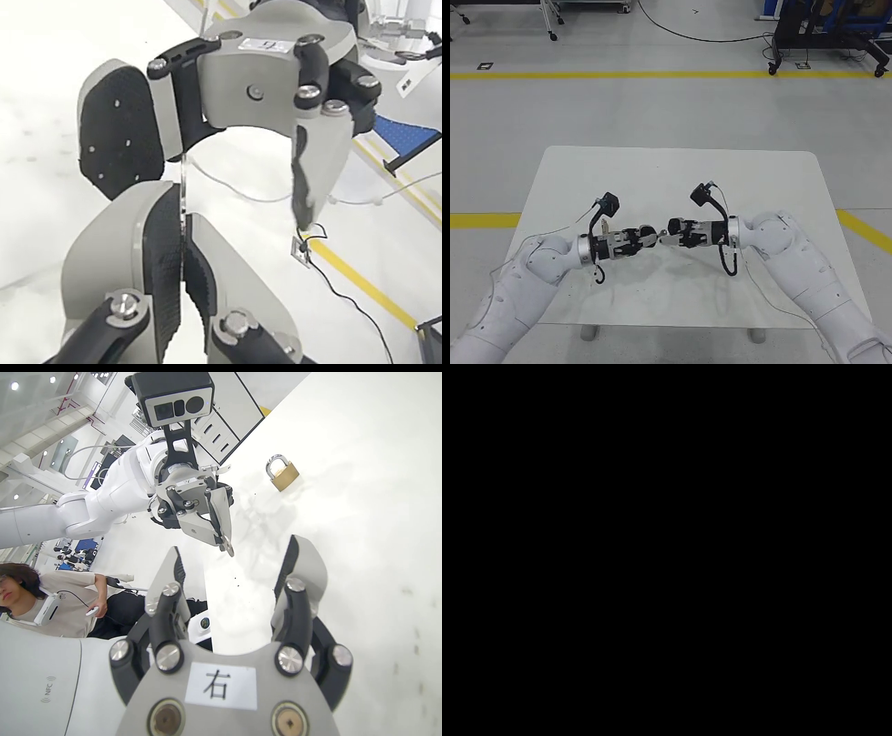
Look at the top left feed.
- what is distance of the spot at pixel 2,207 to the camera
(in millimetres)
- 242 mm
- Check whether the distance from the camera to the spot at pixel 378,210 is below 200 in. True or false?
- true
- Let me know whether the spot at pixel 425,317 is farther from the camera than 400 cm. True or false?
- false
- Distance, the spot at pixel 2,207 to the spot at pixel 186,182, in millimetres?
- 187 mm
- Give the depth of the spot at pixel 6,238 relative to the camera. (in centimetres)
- 23.2 cm
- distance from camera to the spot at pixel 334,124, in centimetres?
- 16.9 cm
